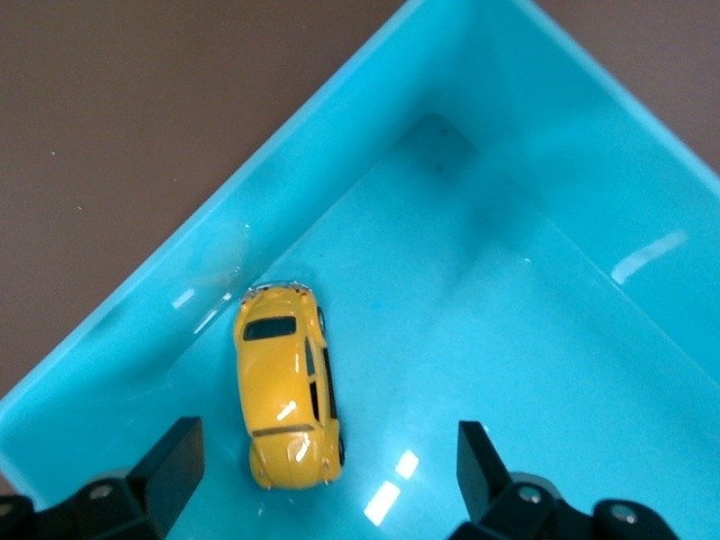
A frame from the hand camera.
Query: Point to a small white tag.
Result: No small white tag in this image
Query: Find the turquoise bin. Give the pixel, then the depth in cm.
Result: (338,147), 18.8cm
